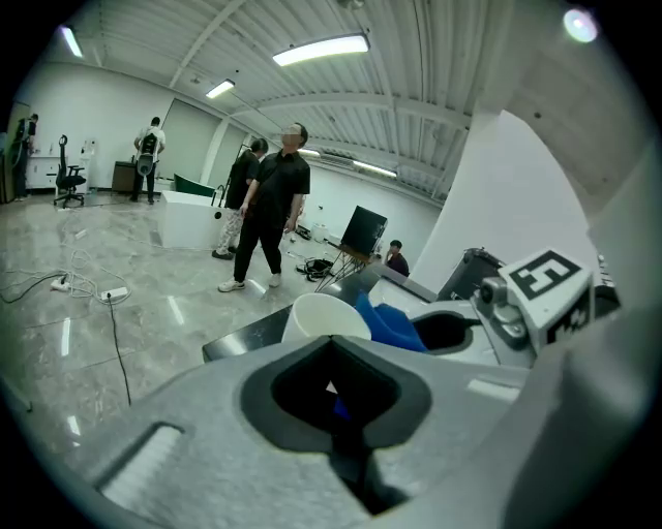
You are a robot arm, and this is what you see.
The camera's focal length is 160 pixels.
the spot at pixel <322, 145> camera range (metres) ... 3.645
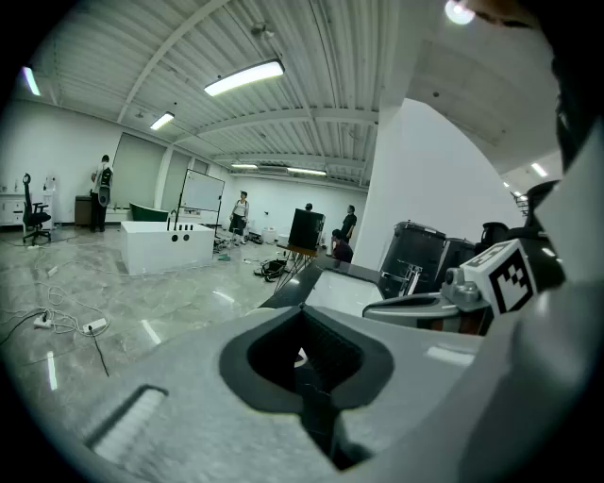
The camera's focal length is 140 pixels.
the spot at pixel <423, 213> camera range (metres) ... 1.259
